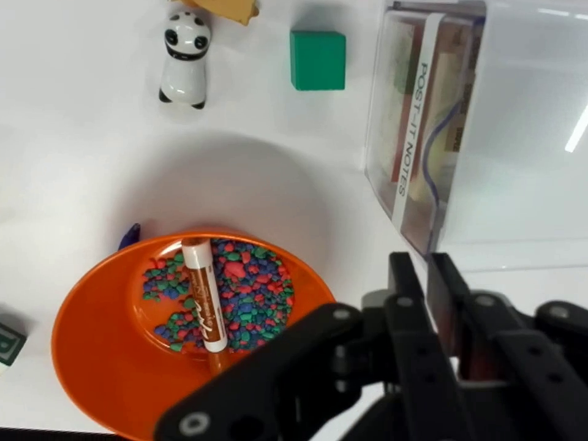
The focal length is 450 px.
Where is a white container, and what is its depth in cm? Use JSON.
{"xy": [577, 141], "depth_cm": 19.3}
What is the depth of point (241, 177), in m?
0.315
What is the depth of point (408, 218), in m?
0.234
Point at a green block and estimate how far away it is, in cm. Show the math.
Location: (318, 61)
Opposite edges: (317, 30), (317, 90)
Size in the image = 90 - 30 = 60 px
True size ≈ 3.3 cm
Depth = focal length * true size / size in the image = 450 * 3.3 / 60 = 24.8 cm
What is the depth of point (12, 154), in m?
0.277
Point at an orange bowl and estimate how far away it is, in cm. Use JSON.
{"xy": [99, 343], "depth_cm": 30.7}
